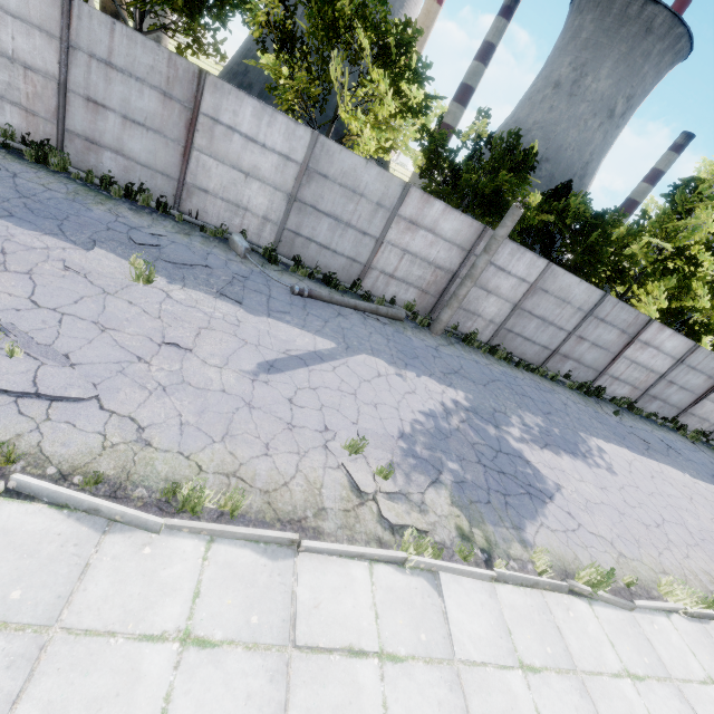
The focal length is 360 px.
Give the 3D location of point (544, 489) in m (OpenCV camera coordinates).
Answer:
(4.14, 2.91, 7.87)

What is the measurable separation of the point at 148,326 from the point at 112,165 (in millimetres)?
6898

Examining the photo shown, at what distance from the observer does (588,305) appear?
13719mm

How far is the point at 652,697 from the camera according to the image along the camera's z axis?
4.91 meters

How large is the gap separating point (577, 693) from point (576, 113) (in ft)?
301

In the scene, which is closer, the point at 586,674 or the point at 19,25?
the point at 586,674

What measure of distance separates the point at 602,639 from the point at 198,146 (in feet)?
44.8

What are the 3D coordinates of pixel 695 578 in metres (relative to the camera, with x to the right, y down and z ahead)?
(7.37, 4.82, 7.77)

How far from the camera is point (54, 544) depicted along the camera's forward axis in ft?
10.8

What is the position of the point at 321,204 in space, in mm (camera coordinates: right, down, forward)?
(-1081, -4686, 10984)

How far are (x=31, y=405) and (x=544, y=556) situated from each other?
7.62 metres

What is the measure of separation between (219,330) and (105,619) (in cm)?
489

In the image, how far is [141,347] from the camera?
575 centimetres

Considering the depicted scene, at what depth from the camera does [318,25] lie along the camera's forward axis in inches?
462

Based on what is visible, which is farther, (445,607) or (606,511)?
(606,511)

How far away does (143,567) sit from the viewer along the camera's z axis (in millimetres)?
3477

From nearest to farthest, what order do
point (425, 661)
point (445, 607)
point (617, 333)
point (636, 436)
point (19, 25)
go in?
point (425, 661) → point (445, 607) → point (19, 25) → point (636, 436) → point (617, 333)

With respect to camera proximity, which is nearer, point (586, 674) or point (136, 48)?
point (586, 674)

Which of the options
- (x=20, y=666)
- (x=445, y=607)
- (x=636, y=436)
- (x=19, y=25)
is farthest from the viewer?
(x=636, y=436)

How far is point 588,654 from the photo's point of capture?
5.00 meters

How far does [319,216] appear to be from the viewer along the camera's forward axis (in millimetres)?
11172

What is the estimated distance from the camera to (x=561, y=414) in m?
12.0

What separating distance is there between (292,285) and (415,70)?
990 cm
